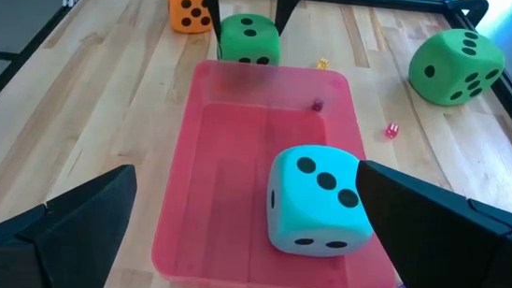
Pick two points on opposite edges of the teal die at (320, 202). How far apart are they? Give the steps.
Actual span ≈ 9.8 cm
Opposite edges: (320, 146), (320, 255)
Apparent span = 255 − 146 = 109 px
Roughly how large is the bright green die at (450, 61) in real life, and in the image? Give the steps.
Actual span ≈ 10.1 cm
Opposite edges: (428, 39), (480, 92)
Apparent span = √((480 − 428)² + (92 − 39)²) = 74 px
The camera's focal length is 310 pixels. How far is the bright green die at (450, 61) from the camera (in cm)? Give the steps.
Distance from the camera = focal length × actual span ÷ apparent span = 310 × 10.1 ÷ 74 = 42.3 cm
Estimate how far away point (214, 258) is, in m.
0.291
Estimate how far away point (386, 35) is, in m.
0.552
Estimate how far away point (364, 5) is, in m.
0.616
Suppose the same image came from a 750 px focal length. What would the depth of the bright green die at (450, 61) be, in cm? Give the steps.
Distance from the camera = focal length × actual span ÷ apparent span = 750 × 10.1 ÷ 74 = 102.4 cm
